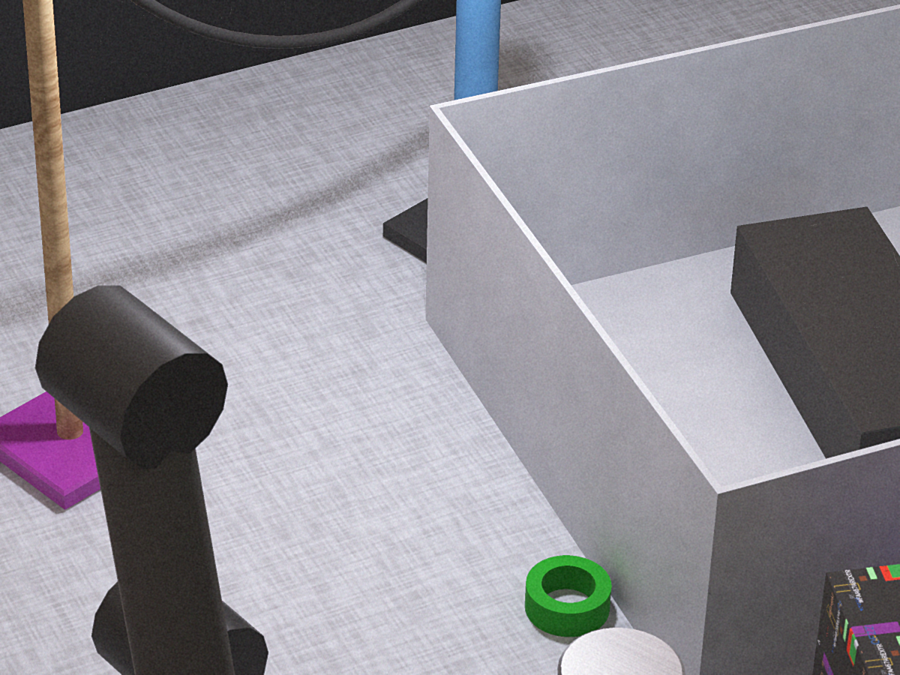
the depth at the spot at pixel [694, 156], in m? It's 1.97 m away.
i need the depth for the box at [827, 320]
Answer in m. Roughly 1.88 m.
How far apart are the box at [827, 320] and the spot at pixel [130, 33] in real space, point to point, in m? 0.58 m or so.
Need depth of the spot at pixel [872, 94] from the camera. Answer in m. Depth: 2.01 m.
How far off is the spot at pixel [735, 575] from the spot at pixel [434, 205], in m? roughly 0.39 m
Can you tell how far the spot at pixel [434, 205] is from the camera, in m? Estimated at 1.90 m.
